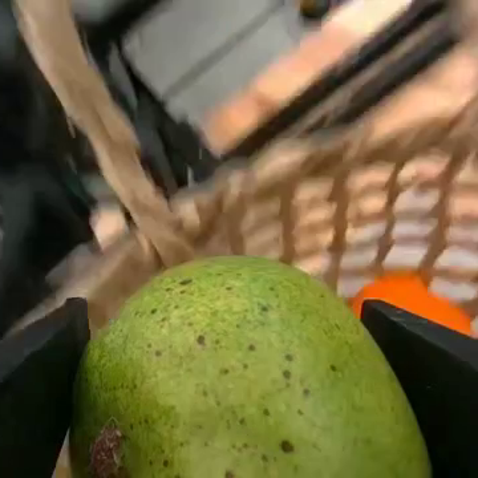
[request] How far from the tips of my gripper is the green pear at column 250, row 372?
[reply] Approx. 40mm.
